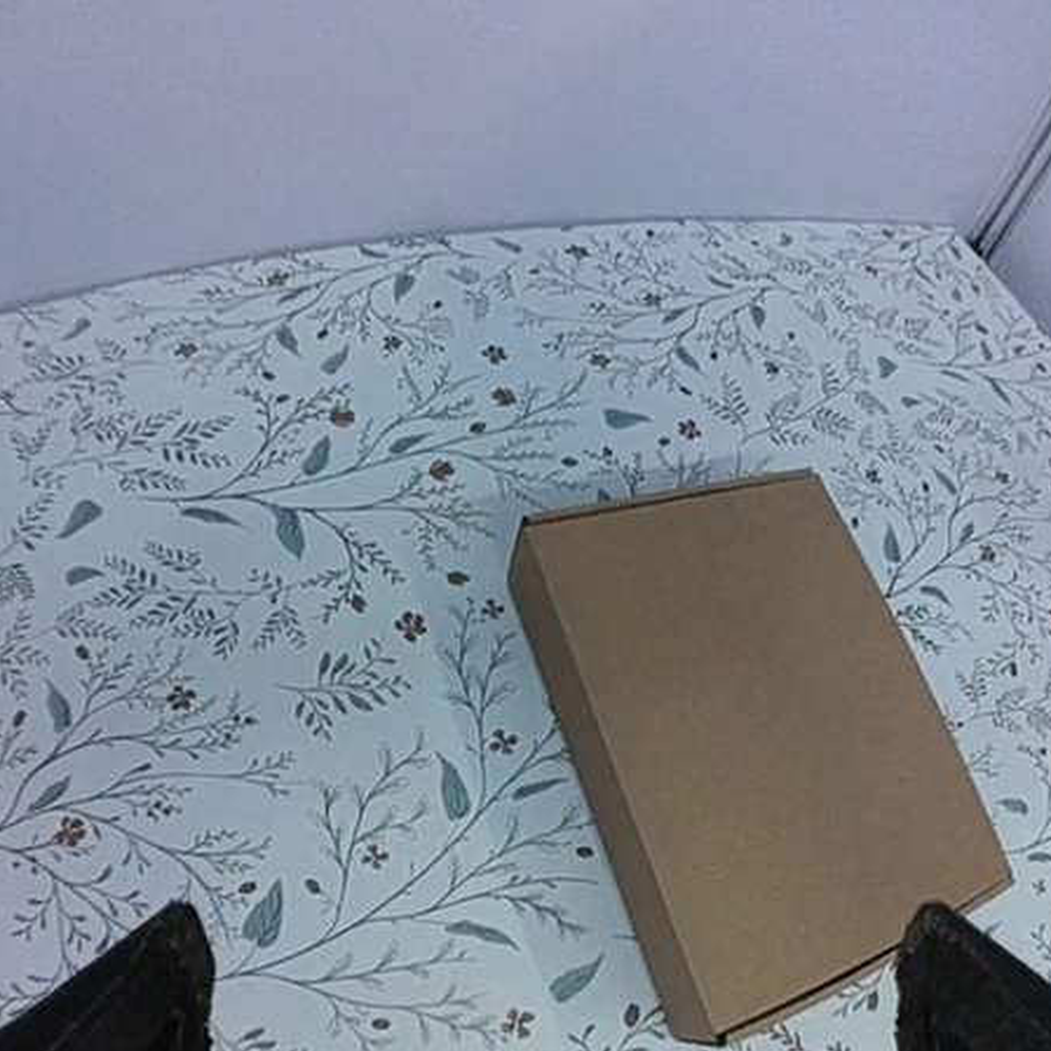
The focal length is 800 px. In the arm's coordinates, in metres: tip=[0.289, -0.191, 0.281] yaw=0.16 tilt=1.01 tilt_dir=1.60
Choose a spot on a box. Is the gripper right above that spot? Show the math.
Box: pixel (782, 796)
Going straight down, the gripper lands at: (432, 989)
Gap right in the picture ≈ 0.149 m
Gap up in the picture ≈ 0.084 m
Picture right, in the arm's axes = (cos(yaw), sin(yaw)) = (cos(0.16), sin(0.16)) = (0.987, 0.159)
Picture up, in the arm's axes = (-sin(yaw), cos(yaw)) = (-0.159, 0.987)
Move = gap right × picture right + gap up × picture up = 0.149 × (0.987, 0.159) + 0.084 × (-0.159, 0.987) = (0.134, 0.107) m
New position = tip + move = (0.289, -0.191) + (0.134, 0.107) = (0.423, -0.084) m
Distance to move = √(0.134² + 0.107²) = 0.171 m
Lined up (within 0.02 m)? 0.171 ≥ 0.02, so no
